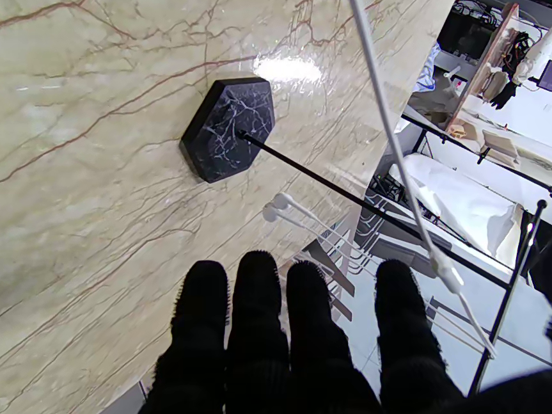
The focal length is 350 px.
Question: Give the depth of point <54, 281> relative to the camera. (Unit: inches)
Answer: Roughly 10.1 inches.

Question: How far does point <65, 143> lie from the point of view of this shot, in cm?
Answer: That's 20.8 centimeters.

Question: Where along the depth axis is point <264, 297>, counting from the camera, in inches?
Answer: About 4.2 inches.

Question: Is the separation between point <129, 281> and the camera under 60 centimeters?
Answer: Yes.

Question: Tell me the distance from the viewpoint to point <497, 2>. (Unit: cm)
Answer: Estimated at 222.0 centimeters.

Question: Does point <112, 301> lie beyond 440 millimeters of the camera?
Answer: No.

